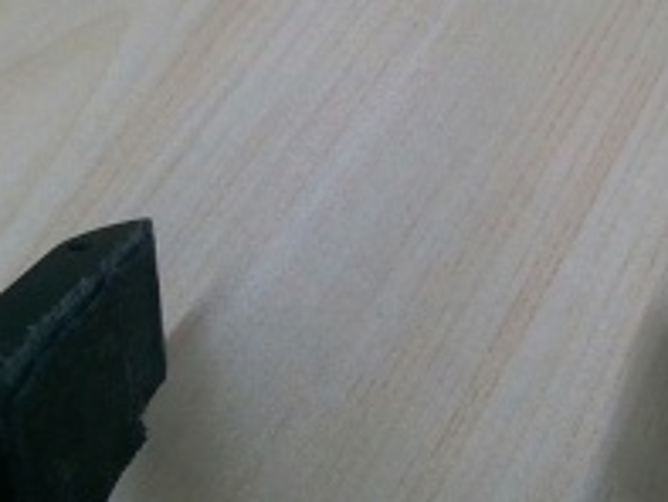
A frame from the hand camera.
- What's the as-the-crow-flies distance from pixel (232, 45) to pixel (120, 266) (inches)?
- Somewhere around 2.5 in.
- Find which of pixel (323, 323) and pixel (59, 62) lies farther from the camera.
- The more distant is pixel (59, 62).
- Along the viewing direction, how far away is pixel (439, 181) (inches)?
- Pixel (439, 181) sits about 4.6 in away.
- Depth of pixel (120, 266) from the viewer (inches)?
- It's roughly 3.2 in from the lens.
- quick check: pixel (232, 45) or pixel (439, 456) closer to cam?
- Pixel (439, 456) is nearer the lens.
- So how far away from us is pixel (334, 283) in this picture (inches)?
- 4.4 in, roughly.
